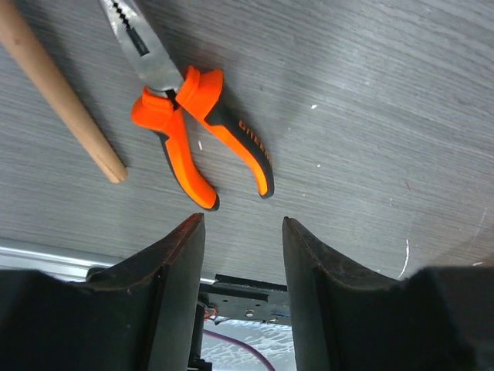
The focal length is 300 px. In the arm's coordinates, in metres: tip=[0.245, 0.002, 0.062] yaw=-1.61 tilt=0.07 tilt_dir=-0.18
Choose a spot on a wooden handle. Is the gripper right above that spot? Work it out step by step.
Wooden handle: at (62, 93)
Going straight down, the gripper lands at: (243, 169)
Error right in the image ≈ -0.088 m
Error up in the image ≈ 0.046 m
Image right, in the arm's axes = (cos(yaw), sin(yaw)) = (cos(-1.61), sin(-1.61)) = (-0.039, -0.999)
Image up, in the arm's axes = (-sin(yaw), cos(yaw)) = (0.999, -0.039)
Move = error right · image right + error up · image up = -0.088 · (-0.039, -0.999) + 0.046 · (0.999, -0.039) = (0.049, 0.086) m
New position = tip + move = (0.245, 0.002) + (0.049, 0.086) = (0.294, 0.088) m
Distance to move = √(0.049² + 0.086²) = 0.099 m
Lined up (within 0.02 m)? 0.099 ≥ 0.02, so no
